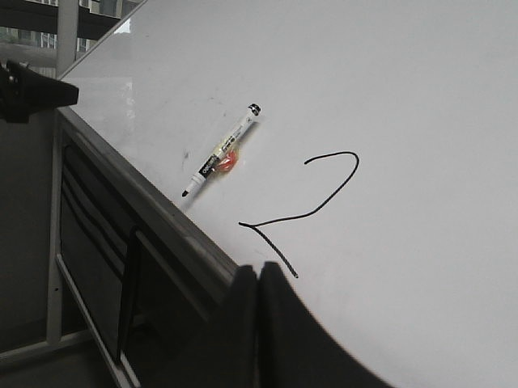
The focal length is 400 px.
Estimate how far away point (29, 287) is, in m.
1.126
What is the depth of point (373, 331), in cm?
28.7
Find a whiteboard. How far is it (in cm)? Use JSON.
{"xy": [405, 263], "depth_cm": 30.4}
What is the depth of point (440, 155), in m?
0.343
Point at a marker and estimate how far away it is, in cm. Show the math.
Pixel: (244, 124)
Edge pixels: (183, 196), (258, 106)
Span in pixels = √((258 − 183)² + (196 − 106)²) = 117 px
True span ≈ 13.7 cm
Distance from the camera = focal length × true span / span in pixels = 400 × 13.7 / 117 = 46.8 cm
